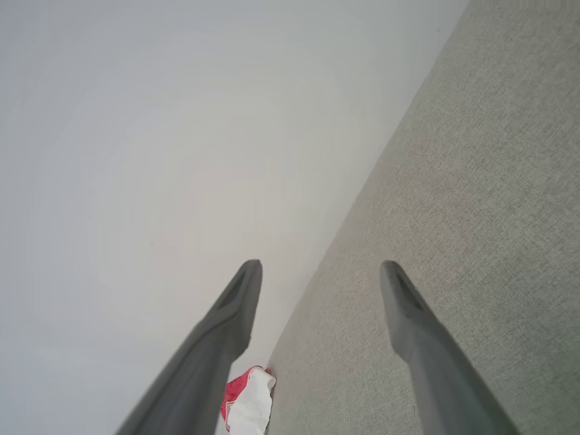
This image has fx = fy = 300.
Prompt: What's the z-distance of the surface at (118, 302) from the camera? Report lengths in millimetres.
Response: 833 mm

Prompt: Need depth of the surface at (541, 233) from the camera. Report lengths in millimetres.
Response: 133 mm

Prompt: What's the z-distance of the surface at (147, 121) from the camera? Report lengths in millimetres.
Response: 565 mm

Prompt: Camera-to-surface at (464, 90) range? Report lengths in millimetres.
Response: 232 mm

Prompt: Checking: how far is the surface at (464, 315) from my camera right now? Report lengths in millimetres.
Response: 161 mm

